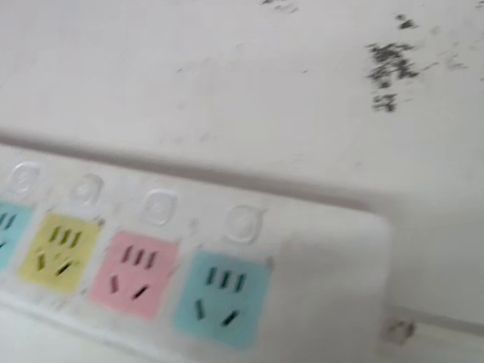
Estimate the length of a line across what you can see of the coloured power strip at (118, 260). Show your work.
Actual size ≈ 7.7 cm
Opposite edges: (92, 337), (150, 173)
Apparent size = √((150 - 92)² + (337 - 173)²) = 174 px
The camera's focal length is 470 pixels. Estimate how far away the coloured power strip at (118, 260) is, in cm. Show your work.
Depth = focal length · actual size / apparent size = 470 · 7.7 / 174 = 20.8 cm
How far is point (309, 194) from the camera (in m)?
0.24
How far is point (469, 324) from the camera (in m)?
0.19
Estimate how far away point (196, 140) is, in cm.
27.3
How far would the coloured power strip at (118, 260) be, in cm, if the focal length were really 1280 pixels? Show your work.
Depth = focal length · actual size / apparent size = 1280 · 7.7 / 174 = 56.6 cm
